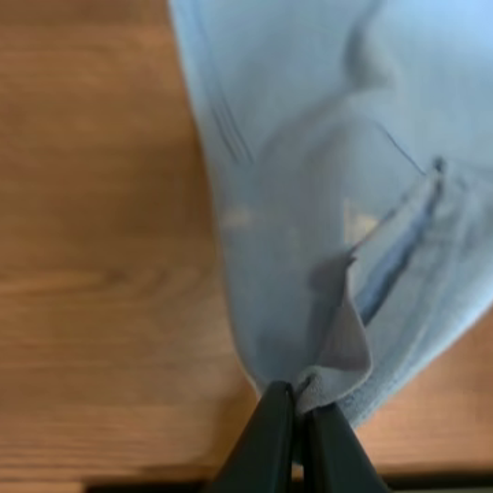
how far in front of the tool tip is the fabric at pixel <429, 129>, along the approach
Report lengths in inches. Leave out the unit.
9.0
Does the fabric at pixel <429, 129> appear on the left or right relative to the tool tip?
right
